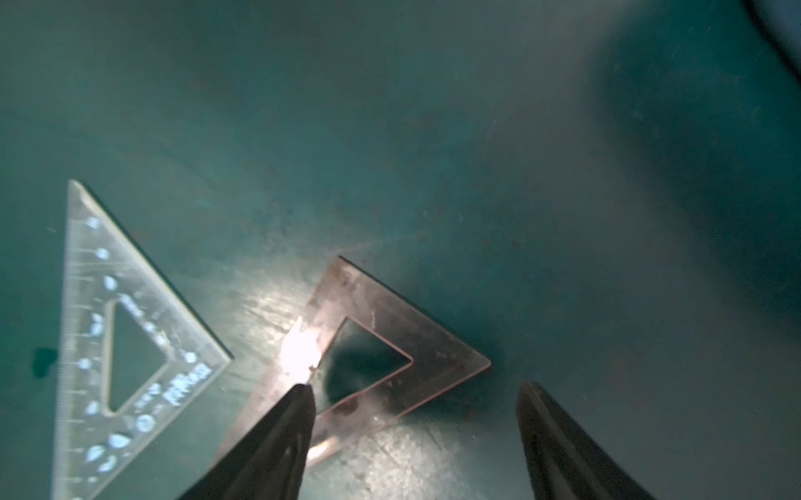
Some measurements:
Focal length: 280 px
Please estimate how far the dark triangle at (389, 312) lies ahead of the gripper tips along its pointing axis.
about 2.9 centimetres
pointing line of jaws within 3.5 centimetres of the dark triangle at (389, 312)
yes
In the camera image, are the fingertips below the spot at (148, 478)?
no
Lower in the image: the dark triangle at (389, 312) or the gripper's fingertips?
the gripper's fingertips
